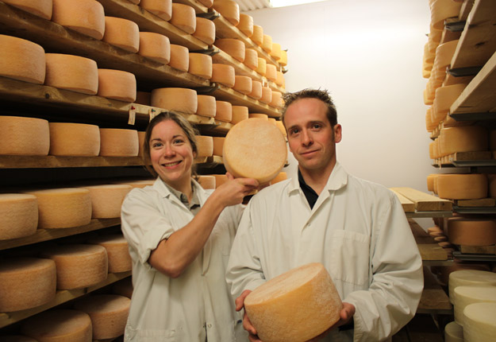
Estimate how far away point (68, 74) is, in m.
1.816
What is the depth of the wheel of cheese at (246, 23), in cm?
395.5
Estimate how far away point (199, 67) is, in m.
2.918
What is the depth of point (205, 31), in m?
3.037
